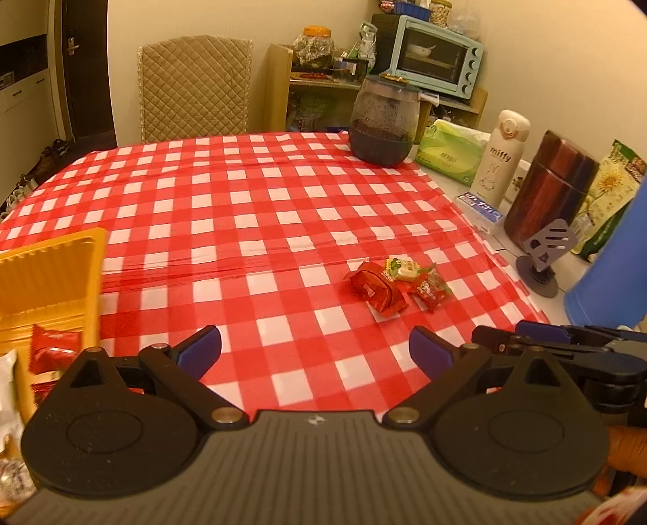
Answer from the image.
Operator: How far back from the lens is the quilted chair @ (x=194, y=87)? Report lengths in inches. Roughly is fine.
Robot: 37 inches
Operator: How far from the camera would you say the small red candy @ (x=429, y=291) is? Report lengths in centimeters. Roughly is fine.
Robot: 30 centimeters
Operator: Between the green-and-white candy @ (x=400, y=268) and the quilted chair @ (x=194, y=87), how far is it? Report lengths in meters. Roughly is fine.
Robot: 1.04 meters
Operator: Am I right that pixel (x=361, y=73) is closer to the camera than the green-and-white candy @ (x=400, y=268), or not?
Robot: No
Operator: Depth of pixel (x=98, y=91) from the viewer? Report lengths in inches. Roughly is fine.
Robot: 81 inches
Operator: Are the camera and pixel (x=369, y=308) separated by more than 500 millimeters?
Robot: No
